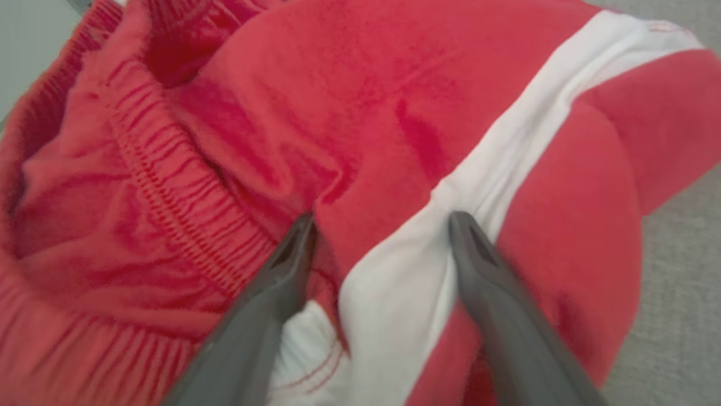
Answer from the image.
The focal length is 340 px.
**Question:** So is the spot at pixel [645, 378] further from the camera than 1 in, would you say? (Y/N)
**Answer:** Y

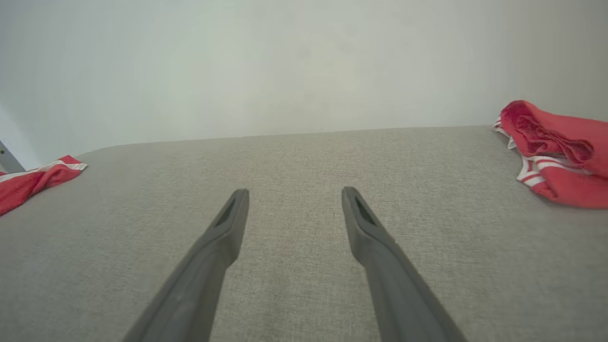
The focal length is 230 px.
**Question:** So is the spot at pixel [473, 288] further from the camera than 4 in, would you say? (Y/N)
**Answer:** Y

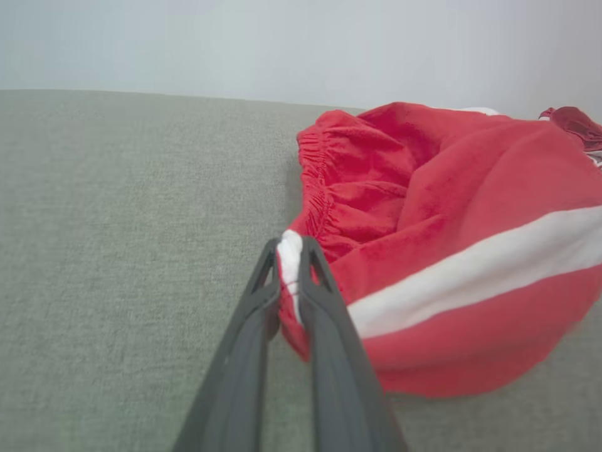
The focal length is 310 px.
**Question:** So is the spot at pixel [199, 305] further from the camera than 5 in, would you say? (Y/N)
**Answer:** Y

